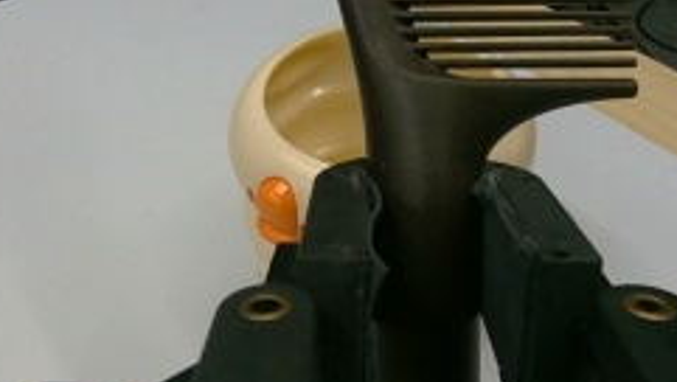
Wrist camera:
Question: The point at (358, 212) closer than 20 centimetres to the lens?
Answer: Yes.

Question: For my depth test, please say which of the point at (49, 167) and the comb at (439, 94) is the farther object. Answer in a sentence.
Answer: Looking at the point at (49, 167) and the comb at (439, 94), the one further back is the point at (49, 167).

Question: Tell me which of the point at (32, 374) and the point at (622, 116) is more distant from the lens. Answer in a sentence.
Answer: Of the point at (32, 374) and the point at (622, 116), the one sitting further away is the point at (622, 116).

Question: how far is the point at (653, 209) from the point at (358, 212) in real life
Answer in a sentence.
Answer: As the crow flies, the point at (358, 212) to the point at (653, 209) is 24.5 centimetres.

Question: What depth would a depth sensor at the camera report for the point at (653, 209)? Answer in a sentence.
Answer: The distance from the camera to the point at (653, 209) comes out to 28.3 centimetres.

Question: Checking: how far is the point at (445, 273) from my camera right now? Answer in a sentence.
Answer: Seen from the camera, the point at (445, 273) lies at a depth of 9.4 centimetres.

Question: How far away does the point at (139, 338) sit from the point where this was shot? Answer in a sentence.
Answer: Looking through the camera, the point at (139, 338) is about 25.5 centimetres away.

